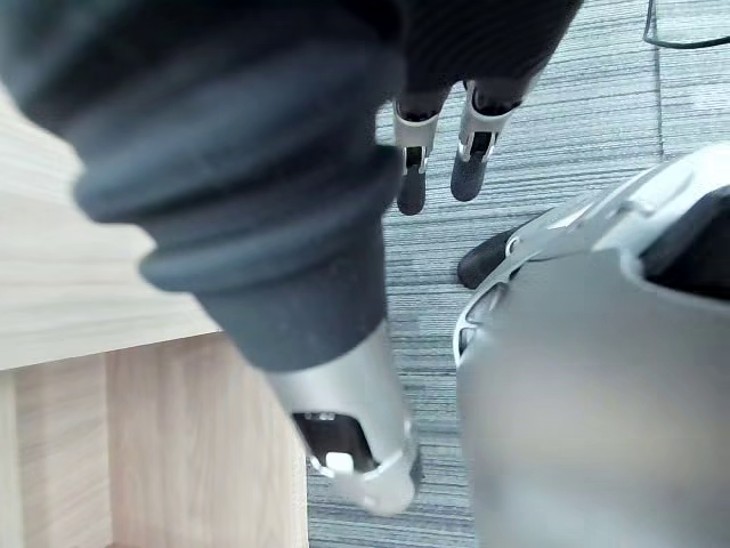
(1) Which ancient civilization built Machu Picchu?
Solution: The Inca
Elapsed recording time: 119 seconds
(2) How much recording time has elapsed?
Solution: 119 seconds
(3) whats closer to the camera the spot at (x=582, y=241) or the spot at (x=355, y=454)
Solution: spot at (x=355, y=454)
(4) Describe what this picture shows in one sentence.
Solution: A close-up view of black and silver robotic hand parts above a grey striped floor, with pale wooden furniture on the left.
(5) the spot at (x=613, y=433) further from lens than the wooden panel at (x=148, y=446)
Write 1 for yes and 0 for no.
Solution: 0
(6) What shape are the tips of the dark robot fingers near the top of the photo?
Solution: The dark fingertips are rounded at their ends.
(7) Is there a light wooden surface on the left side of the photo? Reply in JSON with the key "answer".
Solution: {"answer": "yes"}
